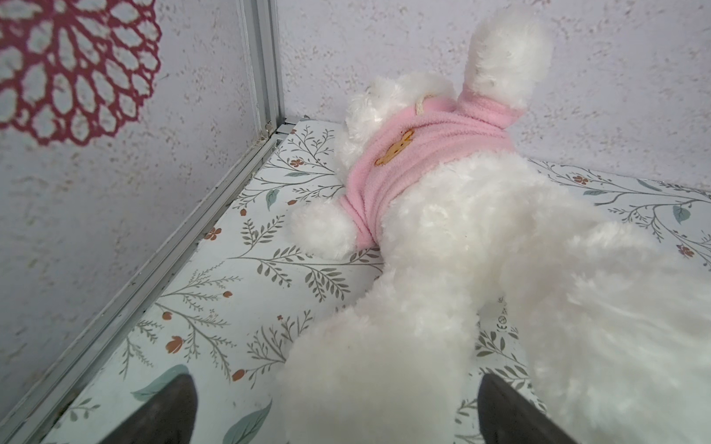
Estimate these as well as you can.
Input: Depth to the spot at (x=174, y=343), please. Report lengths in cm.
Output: The camera sees the spot at (x=174, y=343) at a depth of 20.6 centimetres.
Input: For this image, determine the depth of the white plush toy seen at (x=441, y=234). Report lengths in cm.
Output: Relative to the camera, the white plush toy seen at (x=441, y=234) sits at a depth of 17.7 centimetres.
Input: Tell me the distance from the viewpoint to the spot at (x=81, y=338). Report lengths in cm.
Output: From where the picture was taken, the spot at (x=81, y=338) is about 22.7 centimetres away.
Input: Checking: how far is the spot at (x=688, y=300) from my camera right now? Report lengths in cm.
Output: From the lens, the spot at (x=688, y=300) is about 9.2 centimetres away.
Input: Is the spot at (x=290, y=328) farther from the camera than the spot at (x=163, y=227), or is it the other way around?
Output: Between the spot at (x=290, y=328) and the spot at (x=163, y=227), the object deeper in the scene is the spot at (x=163, y=227).
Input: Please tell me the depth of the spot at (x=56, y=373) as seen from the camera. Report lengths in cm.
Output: The estimated depth of the spot at (x=56, y=373) from the camera is 19.9 centimetres.
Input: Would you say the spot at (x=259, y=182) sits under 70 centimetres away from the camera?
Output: yes
